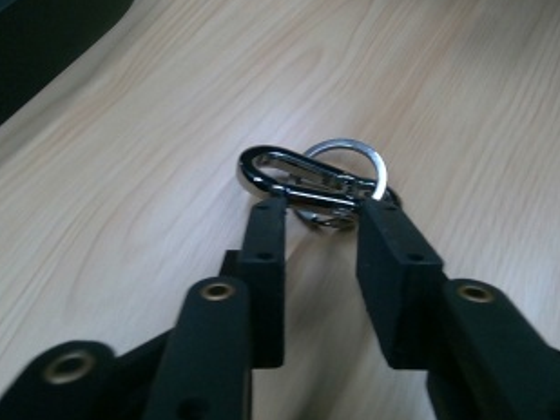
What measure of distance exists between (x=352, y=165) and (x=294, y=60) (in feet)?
0.172

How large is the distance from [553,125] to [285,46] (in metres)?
0.102

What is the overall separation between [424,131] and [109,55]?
125 mm

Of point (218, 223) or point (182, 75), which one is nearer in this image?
point (218, 223)

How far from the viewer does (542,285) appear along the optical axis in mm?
107

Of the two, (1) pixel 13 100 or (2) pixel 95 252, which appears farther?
(1) pixel 13 100

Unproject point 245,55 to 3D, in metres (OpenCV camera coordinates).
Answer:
(-0.013, -0.061, 0.154)

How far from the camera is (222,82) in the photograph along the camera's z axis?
0.483ft

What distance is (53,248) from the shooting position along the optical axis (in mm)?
117

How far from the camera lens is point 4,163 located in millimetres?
132

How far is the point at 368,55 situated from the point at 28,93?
5.03 inches

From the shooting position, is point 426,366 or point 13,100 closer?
point 426,366

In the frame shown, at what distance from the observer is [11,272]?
0.114m

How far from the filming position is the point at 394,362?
75mm

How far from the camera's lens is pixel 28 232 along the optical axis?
4.72 inches

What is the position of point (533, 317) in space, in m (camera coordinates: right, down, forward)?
(0.068, 0.029, 0.103)

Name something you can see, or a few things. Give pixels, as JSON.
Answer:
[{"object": "key ring", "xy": [312, 174]}]

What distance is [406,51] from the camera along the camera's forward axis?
0.153 meters
